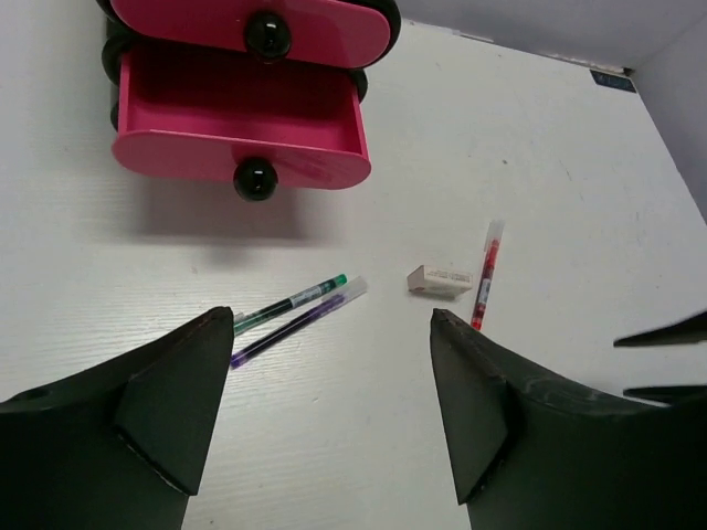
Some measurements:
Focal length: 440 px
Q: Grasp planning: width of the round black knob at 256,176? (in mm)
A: 29 mm or so.
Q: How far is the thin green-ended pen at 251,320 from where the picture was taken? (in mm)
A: The camera is 351 mm from the thin green-ended pen at 251,320.
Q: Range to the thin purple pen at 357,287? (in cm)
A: The thin purple pen at 357,287 sits about 40.1 cm away.
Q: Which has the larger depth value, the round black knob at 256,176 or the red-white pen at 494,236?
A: The red-white pen sits farther back.
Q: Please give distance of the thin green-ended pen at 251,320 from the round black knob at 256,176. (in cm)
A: Around 12.1 cm.
